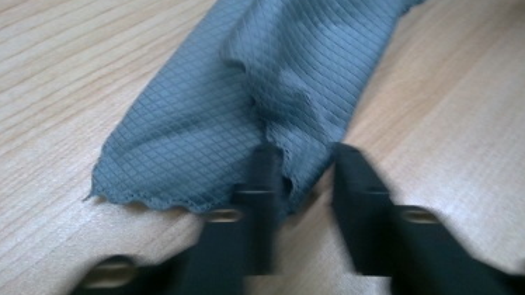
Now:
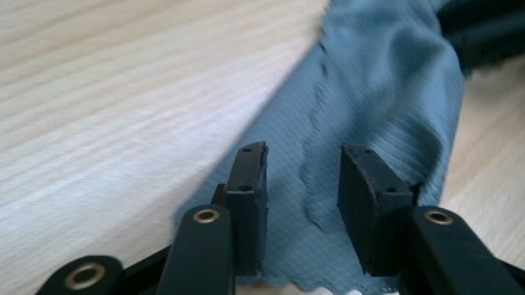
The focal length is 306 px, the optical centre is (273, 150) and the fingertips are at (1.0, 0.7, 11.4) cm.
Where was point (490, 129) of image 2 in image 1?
[455, 49]
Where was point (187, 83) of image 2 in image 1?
[121, 39]
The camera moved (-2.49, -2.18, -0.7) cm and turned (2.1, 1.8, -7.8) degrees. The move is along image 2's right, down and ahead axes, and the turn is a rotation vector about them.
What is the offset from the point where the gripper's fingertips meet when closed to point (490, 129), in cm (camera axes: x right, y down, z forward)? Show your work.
Match in image 1: (455, 49)
Lens distortion: small
Corrected for the turn = (455, 49) rotated by (-2.1, -1.8, 7.8) degrees = (451, 87)
Shift in y = 87 - 129 = -42 px
Pixels from centre = 87 - 150 = -63 px
Depth = (focal length × move down - pixels from centre × move ahead) / shift = (306 × (-2.18) - (-63) × (-0.7)) / (-42) = (-667.08 - 44.1) / (-42) = -711.18 / (-42) = 16.9 cm
Right of the camera = (x - centre x) × depth / focal length = (490 - 273) × 16.9 / 306 = 12.0 cm
Down from the camera = (y - centre y) × depth / focal length = (129 - 150) × 16.9 / 306 = -1.2 cm
Offset = (right, down, depth) - fingertips = (12.0, -1.2, 16.9) - (1.0, 0.7, 11.4) = (11.0, -1.9, 5.5) cm
If I closed now, would that point be between the fingertips? no
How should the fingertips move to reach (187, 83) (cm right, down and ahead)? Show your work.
Match in image 1: (121, 39)
Lens distortion: small
Corrected for the turn = (121, 39) rotated by (-2.1, -1.8, 7.8) degrees = (127, 30)
Shift in x = 127 - 187 = -60 px
Pixels from centre = 127 - 273 = -146 px
Depth = (focal length × move right - pixels from centre × move ahead) / shift = (306 × (-2.49) - (-146) × (-0.7)) / (-60) = (-761.94 - 102.2) / (-60) = -864.14 / (-60) = 14.4 cm
Right of the camera = (x - centre x) × depth / focal length = (187 - 273) × 14.4 / 306 = -4.0 cm
Down from the camera = (y - centre y) × depth / focal length = (83 - 150) × 14.4 / 306 = -3.2 cm
Offset = (right, down, depth) - fingertips = (-4.0, -3.2, 14.4) - (1.0, 0.7, 11.4) = (-5.0, -3.9, 3.0) cm
If I closed now, would that point be between the fingertips? no
